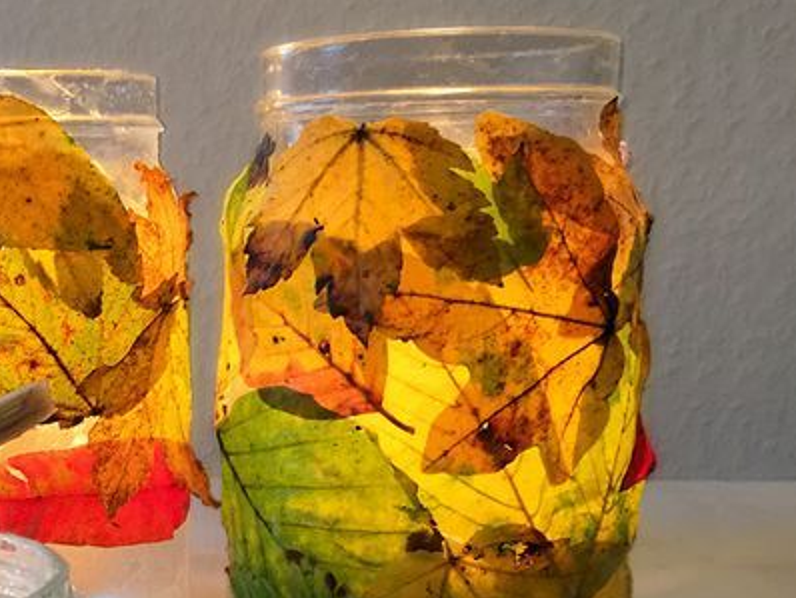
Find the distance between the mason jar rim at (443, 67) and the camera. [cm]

Close to 50.8 cm.

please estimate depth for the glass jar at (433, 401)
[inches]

It's about 20.0 in away.

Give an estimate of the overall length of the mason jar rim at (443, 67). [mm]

It measures roughly 80 mm.

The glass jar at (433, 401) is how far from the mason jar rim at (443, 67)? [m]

Best guess: 0.076 m.

